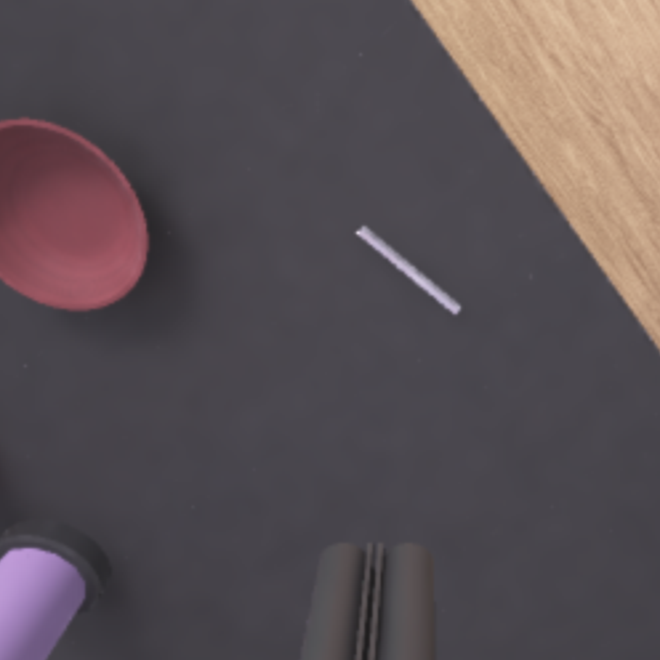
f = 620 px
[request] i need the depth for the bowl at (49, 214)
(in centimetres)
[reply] 38.3 centimetres
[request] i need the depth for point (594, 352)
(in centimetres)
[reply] 35.7 centimetres
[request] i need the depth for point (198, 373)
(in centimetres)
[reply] 42.0 centimetres
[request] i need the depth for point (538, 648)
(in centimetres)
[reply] 48.2 centimetres
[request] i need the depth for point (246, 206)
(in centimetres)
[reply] 36.0 centimetres
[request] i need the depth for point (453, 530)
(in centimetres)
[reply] 44.1 centimetres
